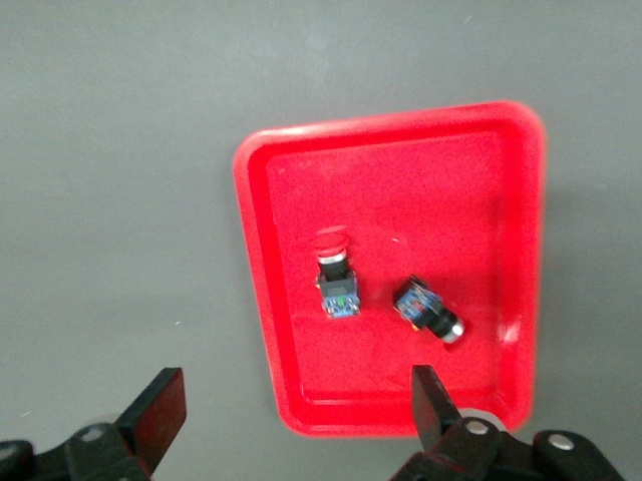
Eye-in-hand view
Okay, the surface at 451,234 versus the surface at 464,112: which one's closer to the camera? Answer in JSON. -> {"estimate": "surface at 464,112"}
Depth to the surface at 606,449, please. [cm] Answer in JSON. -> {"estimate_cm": 42.5}
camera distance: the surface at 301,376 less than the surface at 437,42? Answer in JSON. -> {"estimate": false}
